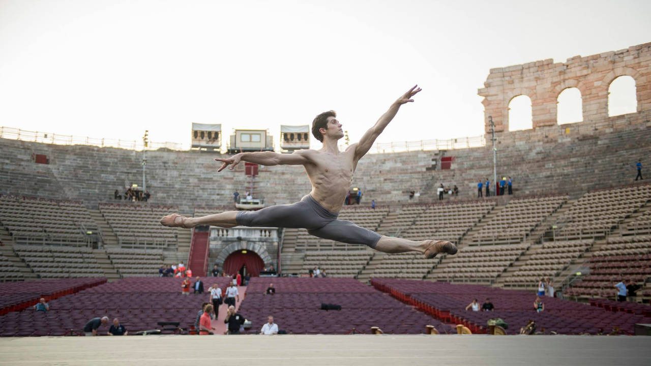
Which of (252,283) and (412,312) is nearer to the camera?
(412,312)

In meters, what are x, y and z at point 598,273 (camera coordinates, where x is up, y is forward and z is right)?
(-4.40, 27.80, 13.23)

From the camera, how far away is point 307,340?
7.90 metres

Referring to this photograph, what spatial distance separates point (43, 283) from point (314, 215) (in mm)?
25022

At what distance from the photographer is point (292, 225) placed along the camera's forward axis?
22.2ft

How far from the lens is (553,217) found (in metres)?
37.6

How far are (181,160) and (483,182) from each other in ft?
90.6

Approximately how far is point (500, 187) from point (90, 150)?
35290 mm

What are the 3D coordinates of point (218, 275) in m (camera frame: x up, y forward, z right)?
(-6.39, 39.50, -7.37)

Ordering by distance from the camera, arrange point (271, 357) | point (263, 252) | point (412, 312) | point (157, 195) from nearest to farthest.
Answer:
1. point (271, 357)
2. point (412, 312)
3. point (263, 252)
4. point (157, 195)

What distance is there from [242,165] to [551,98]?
95.5 ft

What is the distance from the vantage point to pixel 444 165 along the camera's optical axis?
169ft

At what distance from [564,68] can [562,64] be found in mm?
436

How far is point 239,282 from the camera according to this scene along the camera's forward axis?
34.5 meters

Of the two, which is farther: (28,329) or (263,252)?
(263,252)

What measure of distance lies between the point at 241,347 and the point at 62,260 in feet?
110

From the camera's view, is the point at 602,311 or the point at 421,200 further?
the point at 421,200

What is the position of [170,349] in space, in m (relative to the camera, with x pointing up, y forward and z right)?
(-1.87, 6.42, -1.73)

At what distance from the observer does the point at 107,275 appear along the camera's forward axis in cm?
3656

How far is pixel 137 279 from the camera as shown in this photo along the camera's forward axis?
1234 inches

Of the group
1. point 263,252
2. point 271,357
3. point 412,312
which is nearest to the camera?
point 271,357

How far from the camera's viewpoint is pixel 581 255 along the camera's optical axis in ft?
101

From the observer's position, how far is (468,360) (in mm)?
5250
